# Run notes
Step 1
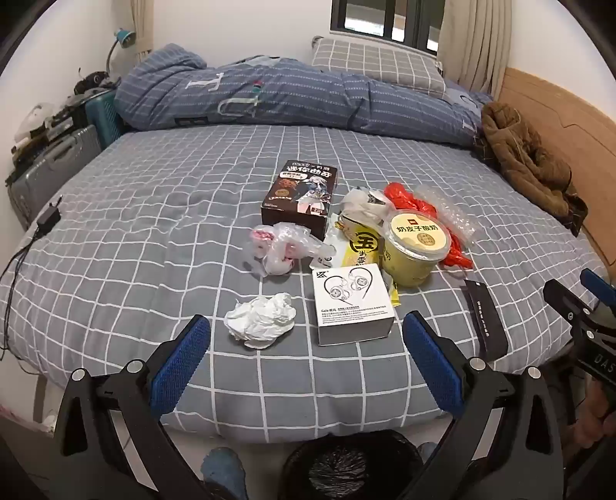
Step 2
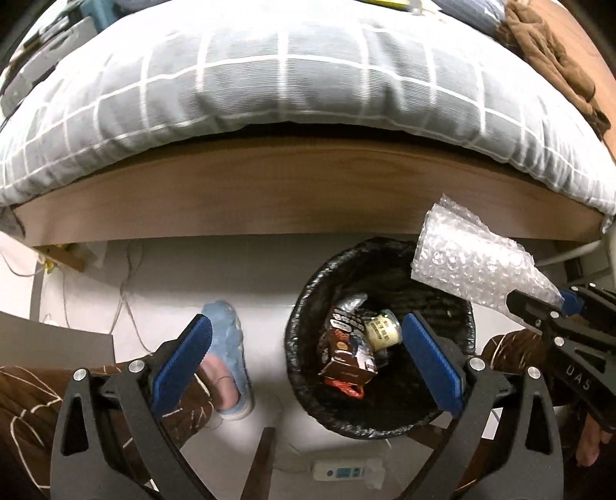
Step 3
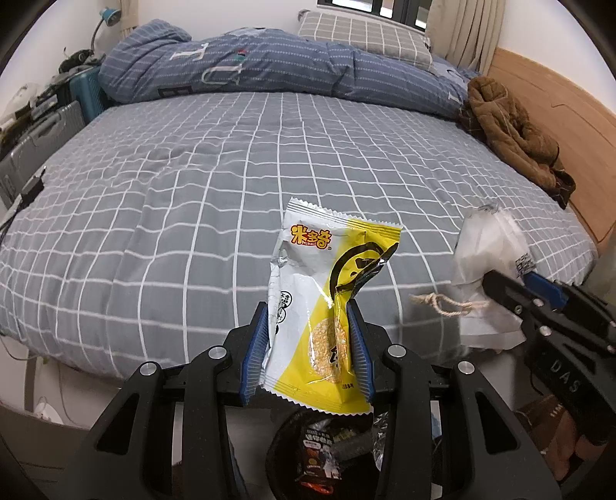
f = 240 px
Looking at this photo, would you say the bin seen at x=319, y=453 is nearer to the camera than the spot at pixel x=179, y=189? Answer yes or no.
No
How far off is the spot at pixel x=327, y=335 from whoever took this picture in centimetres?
10.5
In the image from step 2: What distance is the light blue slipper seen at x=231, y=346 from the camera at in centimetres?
45.0
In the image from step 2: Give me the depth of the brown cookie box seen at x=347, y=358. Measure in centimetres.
34.9
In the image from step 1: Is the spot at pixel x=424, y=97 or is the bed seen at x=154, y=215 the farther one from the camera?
spot at pixel x=424, y=97
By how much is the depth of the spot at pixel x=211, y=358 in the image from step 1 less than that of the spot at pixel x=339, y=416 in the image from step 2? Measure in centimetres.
4.9
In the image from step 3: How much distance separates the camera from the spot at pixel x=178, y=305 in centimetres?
18.0
